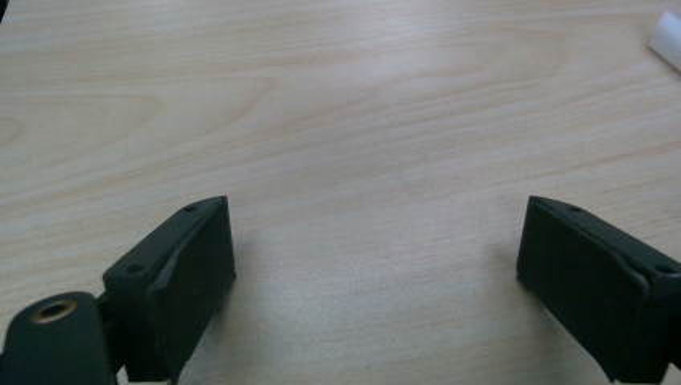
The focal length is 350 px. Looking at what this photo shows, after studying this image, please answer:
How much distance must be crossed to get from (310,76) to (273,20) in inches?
1.60

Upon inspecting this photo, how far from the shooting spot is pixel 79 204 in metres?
0.116

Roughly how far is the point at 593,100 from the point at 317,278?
128 millimetres

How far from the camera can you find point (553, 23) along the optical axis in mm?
159

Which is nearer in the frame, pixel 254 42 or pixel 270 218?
pixel 270 218

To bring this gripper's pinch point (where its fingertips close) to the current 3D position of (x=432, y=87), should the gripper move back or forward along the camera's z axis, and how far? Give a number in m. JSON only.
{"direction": "forward", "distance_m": 0.027}

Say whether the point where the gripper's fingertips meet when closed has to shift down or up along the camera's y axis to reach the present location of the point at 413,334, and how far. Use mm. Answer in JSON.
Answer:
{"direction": "down", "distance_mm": 32}

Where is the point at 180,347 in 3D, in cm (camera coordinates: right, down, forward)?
(-3.1, 3.0, 6.8)

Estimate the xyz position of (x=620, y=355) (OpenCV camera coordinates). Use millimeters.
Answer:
(49, 29, 61)

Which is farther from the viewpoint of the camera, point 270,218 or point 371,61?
point 371,61

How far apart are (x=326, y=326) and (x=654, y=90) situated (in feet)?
0.517

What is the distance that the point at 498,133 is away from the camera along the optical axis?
12.9cm

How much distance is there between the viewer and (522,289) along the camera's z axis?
102mm

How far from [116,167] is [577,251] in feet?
0.457

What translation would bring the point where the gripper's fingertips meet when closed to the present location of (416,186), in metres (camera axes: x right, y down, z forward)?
(0.016, -0.009, 0.005)

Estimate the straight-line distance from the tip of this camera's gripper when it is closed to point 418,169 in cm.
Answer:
2.5

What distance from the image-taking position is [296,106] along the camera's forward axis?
5.34 inches

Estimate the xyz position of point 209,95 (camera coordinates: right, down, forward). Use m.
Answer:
(-0.052, -0.039, 0.139)

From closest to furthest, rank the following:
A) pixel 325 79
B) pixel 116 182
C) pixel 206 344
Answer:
pixel 206 344 → pixel 116 182 → pixel 325 79

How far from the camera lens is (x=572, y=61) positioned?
0.483 ft

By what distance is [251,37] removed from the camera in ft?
0.507

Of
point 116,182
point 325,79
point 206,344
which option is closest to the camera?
point 206,344

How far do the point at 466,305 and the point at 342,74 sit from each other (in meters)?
0.099

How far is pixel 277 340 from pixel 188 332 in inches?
1.24

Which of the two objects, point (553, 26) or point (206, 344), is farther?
point (553, 26)

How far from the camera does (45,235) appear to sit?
11.1cm

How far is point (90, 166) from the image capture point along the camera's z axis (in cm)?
12.3
